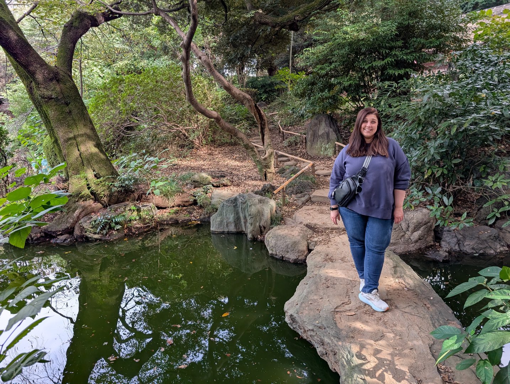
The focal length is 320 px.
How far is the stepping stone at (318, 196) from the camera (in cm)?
595.7
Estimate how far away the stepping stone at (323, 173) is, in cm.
730.7
